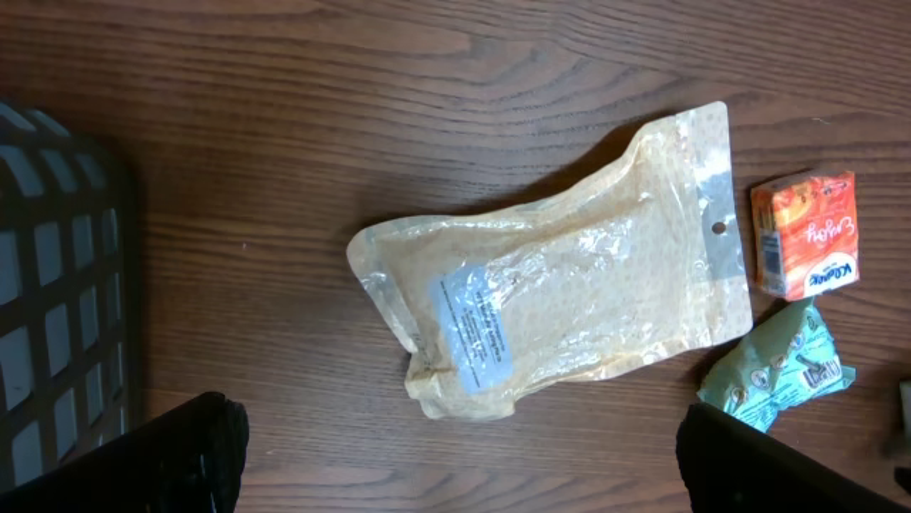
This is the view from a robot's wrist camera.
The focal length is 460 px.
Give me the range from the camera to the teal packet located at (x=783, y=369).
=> approx. 298mm
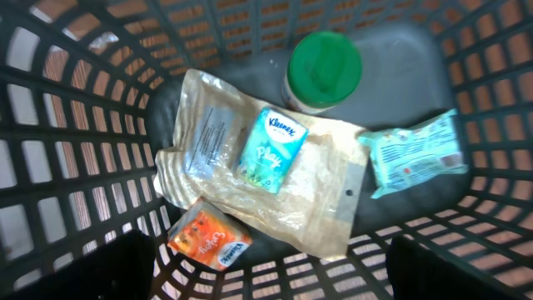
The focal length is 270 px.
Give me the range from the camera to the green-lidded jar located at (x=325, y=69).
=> approx. 239mm
